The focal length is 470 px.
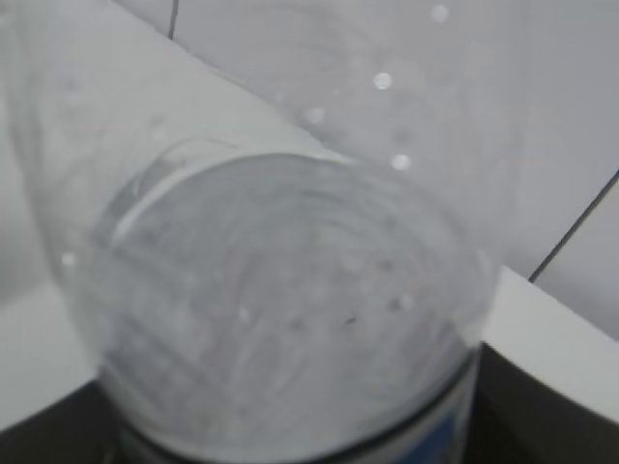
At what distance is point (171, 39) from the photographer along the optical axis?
507mm

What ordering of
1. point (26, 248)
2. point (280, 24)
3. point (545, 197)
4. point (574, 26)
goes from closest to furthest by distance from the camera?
point (26, 248)
point (574, 26)
point (545, 197)
point (280, 24)

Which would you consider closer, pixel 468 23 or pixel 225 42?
pixel 468 23

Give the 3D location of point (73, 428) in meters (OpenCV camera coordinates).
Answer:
(-0.032, 0.029, 0.065)

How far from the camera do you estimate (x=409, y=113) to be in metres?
0.37

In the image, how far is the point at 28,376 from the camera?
17.8cm

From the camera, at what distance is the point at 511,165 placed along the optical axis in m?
0.36

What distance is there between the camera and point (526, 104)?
1.129 feet

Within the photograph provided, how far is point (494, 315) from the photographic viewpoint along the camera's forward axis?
29.5cm

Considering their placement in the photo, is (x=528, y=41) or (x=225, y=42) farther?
(x=225, y=42)

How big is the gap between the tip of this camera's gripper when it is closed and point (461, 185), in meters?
0.27

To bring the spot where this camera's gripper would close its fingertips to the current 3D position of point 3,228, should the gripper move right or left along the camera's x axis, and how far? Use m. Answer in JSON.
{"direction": "left", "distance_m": 0.147}

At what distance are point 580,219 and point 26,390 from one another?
355 millimetres

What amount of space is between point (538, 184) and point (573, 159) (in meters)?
0.03

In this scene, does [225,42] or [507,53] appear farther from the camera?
[225,42]

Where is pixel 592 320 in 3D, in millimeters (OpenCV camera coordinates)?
(217, 82, 371)

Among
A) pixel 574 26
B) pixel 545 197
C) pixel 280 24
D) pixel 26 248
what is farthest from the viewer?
pixel 280 24

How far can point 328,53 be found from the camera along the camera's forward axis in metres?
0.41

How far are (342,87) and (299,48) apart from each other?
0.06 metres

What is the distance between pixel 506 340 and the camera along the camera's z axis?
0.28 m

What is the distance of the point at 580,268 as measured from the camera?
1.194 ft

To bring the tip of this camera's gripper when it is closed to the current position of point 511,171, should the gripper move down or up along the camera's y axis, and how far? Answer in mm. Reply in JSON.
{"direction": "up", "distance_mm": 58}

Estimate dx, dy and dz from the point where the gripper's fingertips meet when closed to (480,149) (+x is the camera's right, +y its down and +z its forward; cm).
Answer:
(12.7, -7.4, 23.4)

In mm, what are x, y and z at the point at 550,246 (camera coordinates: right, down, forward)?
(185, 25, 369)

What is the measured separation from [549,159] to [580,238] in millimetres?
64

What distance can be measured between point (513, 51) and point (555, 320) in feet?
0.61

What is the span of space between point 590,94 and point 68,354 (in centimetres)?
34.1
